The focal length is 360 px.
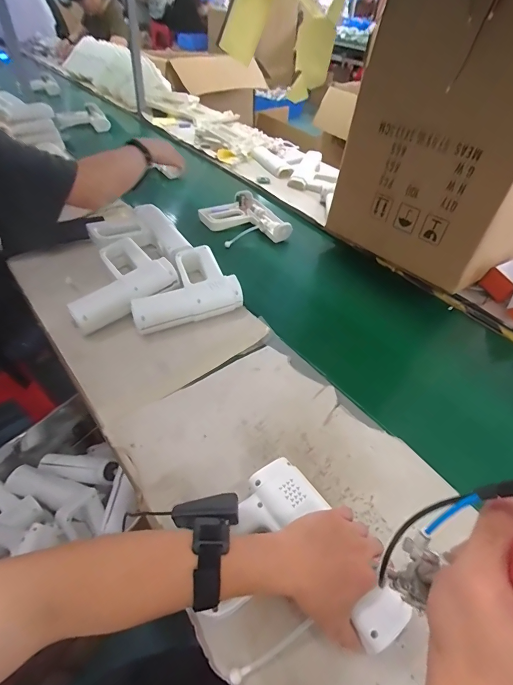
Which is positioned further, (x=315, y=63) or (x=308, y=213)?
(x=308, y=213)

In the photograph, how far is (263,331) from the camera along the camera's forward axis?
0.690 metres

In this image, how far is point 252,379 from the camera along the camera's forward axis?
0.629 meters

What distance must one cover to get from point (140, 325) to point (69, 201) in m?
0.269

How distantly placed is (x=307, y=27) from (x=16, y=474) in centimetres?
98.9

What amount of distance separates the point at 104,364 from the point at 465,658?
59.3 cm

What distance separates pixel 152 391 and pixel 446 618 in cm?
49.0

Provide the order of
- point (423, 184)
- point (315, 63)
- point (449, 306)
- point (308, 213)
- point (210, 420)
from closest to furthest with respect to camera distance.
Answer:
point (315, 63) → point (210, 420) → point (423, 184) → point (449, 306) → point (308, 213)

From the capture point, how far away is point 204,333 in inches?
27.32

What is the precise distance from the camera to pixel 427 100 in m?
0.657

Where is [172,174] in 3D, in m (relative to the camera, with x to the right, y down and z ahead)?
(-0.281, -0.564, 1.209)

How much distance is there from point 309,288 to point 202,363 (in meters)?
0.365

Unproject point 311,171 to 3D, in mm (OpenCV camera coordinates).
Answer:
(188, -585, 1236)

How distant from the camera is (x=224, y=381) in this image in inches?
24.58

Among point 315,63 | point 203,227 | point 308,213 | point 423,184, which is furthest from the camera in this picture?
point 308,213

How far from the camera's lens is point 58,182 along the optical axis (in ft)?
2.559

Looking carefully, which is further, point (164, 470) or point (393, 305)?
point (393, 305)

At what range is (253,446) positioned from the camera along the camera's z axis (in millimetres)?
539

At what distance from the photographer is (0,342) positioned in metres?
0.834

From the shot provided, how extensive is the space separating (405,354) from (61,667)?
100.5cm

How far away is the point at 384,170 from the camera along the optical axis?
0.771m

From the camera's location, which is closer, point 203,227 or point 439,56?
point 439,56

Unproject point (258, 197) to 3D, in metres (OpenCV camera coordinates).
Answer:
(0.006, -0.489, 1.213)
